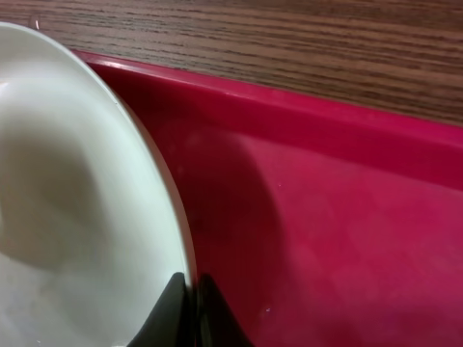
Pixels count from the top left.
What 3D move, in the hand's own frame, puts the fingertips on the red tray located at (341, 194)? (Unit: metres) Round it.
Right by 0.05 metres, up by 0.02 metres, forward by 0.02 metres
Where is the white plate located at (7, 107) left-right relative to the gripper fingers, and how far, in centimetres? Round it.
Left by 8 centimetres
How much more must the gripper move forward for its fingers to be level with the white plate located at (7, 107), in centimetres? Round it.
About 6 centimetres
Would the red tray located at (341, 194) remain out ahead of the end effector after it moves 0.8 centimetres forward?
Yes
